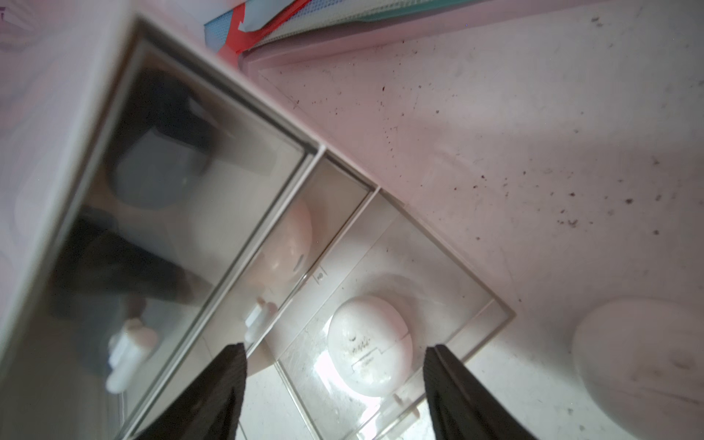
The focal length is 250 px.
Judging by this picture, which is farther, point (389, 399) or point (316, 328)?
point (316, 328)

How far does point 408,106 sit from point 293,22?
0.106 metres

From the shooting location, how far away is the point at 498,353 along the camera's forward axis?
127 millimetres

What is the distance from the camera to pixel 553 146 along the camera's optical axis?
0.412 feet

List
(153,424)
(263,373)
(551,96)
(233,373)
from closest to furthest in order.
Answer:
(153,424)
(233,373)
(551,96)
(263,373)

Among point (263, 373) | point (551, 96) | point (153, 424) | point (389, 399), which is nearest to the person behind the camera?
point (153, 424)

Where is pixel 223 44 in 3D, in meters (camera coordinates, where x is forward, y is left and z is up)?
(0.230, 0.109, 0.152)

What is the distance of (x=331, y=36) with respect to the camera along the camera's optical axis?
0.587 feet

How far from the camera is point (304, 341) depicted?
0.185m

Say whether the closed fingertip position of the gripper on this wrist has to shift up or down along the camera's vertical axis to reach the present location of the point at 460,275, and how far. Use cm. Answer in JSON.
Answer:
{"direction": "up", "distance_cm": 2.1}

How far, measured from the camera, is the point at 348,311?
0.150 meters

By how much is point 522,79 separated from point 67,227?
0.646 feet

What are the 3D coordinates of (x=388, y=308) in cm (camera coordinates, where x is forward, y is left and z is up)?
(14.8, -2.9, -5.0)

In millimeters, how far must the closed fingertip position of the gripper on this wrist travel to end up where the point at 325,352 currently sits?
90

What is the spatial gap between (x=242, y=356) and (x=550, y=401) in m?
0.140

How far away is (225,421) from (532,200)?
0.161 metres

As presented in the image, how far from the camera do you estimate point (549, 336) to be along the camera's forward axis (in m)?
0.118

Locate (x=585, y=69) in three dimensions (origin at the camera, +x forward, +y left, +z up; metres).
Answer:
(0.123, -0.122, 0.069)

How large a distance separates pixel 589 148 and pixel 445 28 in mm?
104

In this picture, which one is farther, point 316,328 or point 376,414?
point 316,328

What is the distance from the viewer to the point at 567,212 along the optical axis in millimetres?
120

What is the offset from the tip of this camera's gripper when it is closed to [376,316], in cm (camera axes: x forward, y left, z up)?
(4.8, -2.0, -0.2)

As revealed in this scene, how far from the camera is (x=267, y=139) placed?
69mm

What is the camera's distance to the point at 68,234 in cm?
6.1

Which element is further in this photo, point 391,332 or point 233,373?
point 391,332

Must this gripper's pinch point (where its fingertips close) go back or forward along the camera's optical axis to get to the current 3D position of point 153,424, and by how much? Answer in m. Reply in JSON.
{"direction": "back", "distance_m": 0.034}

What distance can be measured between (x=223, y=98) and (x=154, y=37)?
0.60 inches
